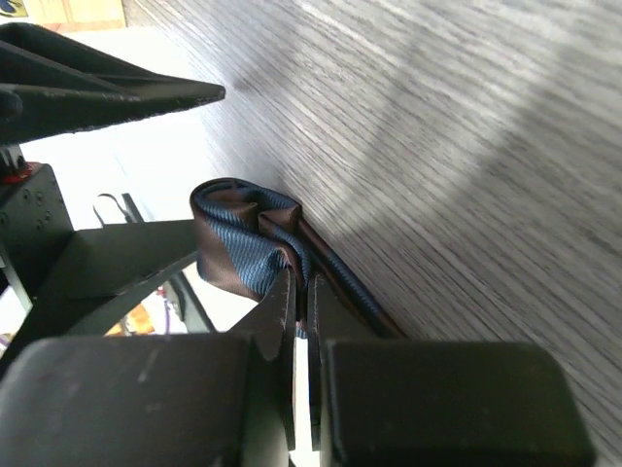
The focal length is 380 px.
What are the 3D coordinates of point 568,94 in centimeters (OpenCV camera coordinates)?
(4.4, -2.4, 6.4)

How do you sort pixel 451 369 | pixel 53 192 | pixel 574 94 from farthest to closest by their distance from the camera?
pixel 53 192, pixel 574 94, pixel 451 369

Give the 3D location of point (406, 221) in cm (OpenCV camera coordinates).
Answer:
(2.6, -0.3, 10.7)

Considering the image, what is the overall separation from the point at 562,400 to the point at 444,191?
0.067 metres

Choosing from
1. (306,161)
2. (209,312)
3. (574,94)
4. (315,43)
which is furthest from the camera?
(209,312)

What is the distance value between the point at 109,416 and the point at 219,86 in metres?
0.150

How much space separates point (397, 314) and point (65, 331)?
0.405ft

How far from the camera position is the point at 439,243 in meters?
0.099

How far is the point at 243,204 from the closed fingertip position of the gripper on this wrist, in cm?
3.9

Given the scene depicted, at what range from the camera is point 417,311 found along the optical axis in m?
0.116

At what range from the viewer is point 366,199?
117 millimetres

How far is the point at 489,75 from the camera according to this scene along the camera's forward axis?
0.074 metres

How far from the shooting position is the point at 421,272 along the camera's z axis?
4.29 inches

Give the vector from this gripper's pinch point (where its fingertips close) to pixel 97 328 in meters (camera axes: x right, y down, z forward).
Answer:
(-0.087, 0.022, 0.008)

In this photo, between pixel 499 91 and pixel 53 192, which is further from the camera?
pixel 53 192

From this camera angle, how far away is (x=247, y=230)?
0.485 ft

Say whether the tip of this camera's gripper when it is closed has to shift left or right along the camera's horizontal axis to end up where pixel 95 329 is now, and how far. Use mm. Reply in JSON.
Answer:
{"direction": "left", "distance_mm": 87}

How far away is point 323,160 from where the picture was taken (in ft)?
0.424

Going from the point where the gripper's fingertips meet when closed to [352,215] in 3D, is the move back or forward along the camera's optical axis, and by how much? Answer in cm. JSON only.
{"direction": "back", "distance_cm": 2.3}

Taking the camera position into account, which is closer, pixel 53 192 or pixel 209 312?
pixel 53 192

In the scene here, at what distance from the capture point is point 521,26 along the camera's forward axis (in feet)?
0.218

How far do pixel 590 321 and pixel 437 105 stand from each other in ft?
0.179

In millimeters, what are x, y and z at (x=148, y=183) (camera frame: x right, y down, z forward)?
(-172, -52, 397)

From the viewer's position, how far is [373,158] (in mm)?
109

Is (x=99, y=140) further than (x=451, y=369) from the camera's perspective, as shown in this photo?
Yes

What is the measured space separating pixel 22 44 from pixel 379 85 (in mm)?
143

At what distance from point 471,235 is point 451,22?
4.7 centimetres
